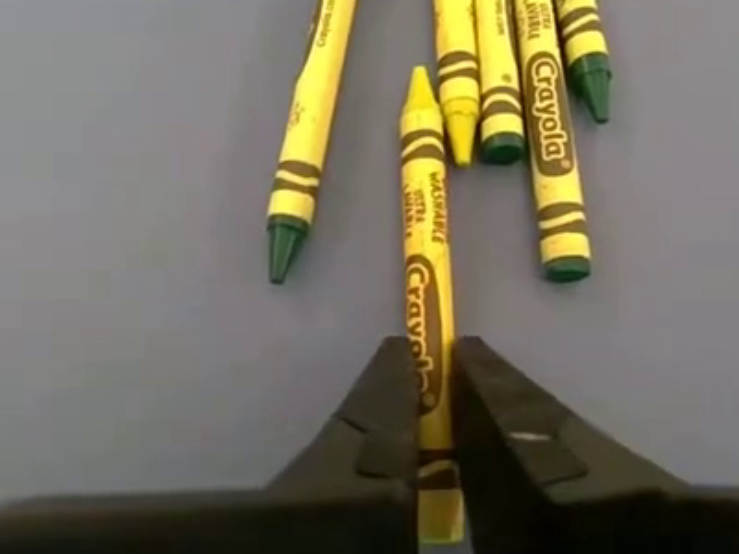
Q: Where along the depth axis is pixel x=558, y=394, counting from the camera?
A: 4.4 inches
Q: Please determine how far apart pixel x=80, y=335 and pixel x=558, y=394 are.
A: 3.5 inches
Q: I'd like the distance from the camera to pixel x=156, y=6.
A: 5.3 inches
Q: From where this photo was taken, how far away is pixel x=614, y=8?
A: 5.4 inches
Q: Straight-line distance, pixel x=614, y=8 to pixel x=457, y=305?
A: 3.2 inches
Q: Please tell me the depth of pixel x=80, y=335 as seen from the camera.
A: 4.4 inches
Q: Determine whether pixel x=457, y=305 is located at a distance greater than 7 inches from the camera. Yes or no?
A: no
